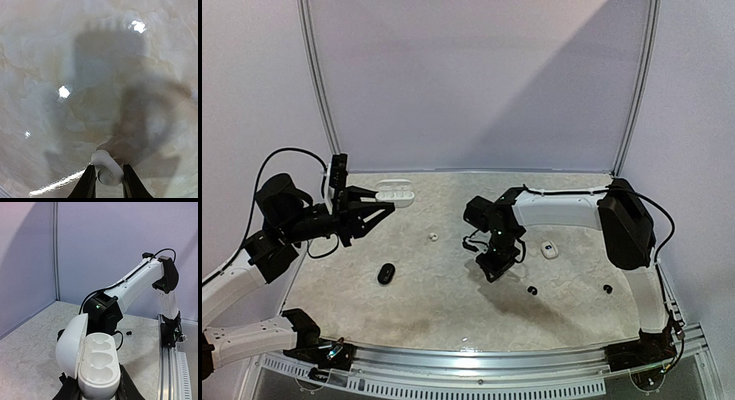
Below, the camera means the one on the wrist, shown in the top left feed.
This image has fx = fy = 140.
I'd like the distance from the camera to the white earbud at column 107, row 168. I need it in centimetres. 8.4 centimetres, roughly.
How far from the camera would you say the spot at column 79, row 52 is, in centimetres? Estimated at 7.1 centimetres.
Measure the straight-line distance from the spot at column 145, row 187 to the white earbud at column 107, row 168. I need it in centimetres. Estimated: 5.0 centimetres.
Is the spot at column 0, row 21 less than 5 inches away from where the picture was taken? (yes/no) yes
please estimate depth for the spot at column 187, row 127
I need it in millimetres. 75 millimetres from the camera.
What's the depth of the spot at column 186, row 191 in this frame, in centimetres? About 10.0 centimetres.
